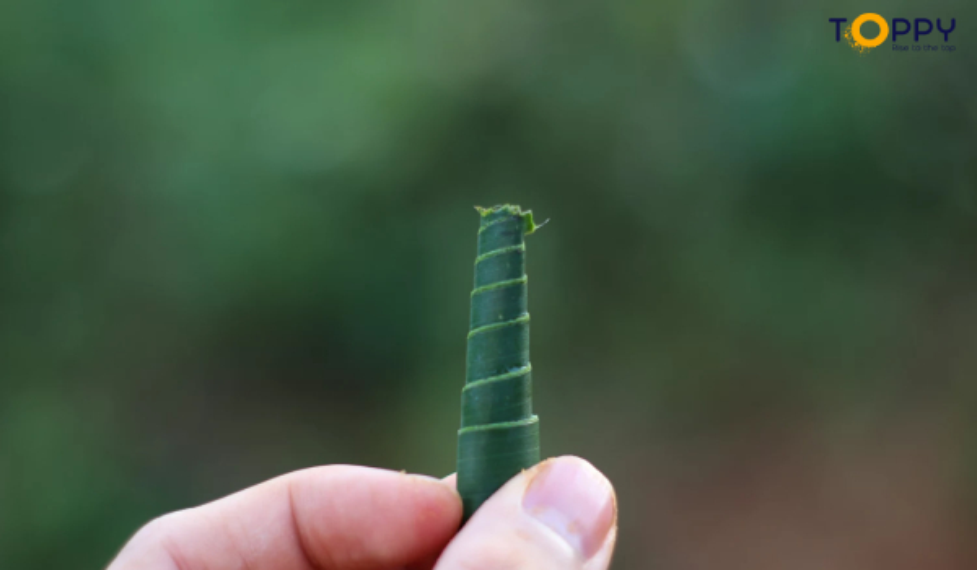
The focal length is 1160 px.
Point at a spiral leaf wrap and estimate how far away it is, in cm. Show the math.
Position in the image: (497, 365)
Endpoints: (468, 518), (507, 206)
Size in the image = sqrt((507 - 468)^2 + (518 - 206)^2) = 314 px
Real size: about 5.3 cm
Depth = focal length * real size / size in the image = 1160 * 5.3 / 314 = 19.6 cm
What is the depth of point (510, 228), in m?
0.193
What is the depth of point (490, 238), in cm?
19.4
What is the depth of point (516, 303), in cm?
19.4
